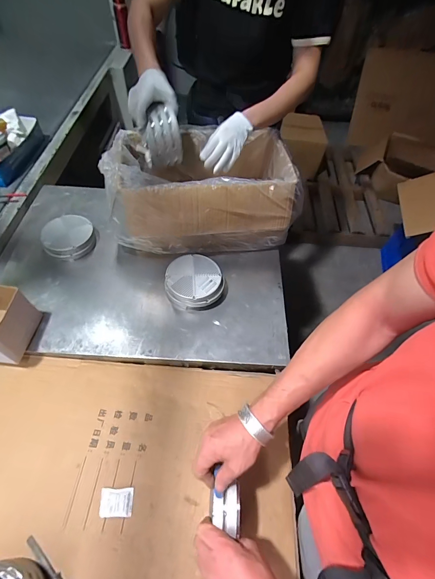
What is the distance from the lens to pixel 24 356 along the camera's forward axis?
2.186 feet

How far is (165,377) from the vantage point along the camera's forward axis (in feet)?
2.188

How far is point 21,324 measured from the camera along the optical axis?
0.625 metres

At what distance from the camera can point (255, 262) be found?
851mm

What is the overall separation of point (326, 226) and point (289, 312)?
2.250 ft

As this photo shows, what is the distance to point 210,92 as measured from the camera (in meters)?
0.821

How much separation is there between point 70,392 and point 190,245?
461mm

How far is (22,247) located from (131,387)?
505 millimetres

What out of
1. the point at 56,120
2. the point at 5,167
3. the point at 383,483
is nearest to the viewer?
the point at 383,483

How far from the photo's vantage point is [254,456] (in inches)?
15.76

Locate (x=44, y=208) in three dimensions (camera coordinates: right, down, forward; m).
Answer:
(-0.520, -0.242, 0.880)

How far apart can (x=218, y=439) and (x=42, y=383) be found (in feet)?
1.462

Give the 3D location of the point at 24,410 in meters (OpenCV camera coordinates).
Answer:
(-0.398, 0.250, 0.605)

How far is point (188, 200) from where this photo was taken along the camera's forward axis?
690 mm

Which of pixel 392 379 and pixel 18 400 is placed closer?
pixel 392 379

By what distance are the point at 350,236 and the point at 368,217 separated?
0.180 meters

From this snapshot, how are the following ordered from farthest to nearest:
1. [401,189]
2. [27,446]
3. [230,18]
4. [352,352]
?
1. [401,189]
2. [230,18]
3. [27,446]
4. [352,352]

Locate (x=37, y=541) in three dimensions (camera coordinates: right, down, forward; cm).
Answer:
(-30.2, 42.3, 49.1)

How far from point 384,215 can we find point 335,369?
5.530ft

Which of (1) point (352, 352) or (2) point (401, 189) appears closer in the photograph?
(1) point (352, 352)

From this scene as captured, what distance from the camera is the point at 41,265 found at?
0.760 metres

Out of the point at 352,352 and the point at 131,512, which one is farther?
the point at 131,512

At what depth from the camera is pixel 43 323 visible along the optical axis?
0.696 metres
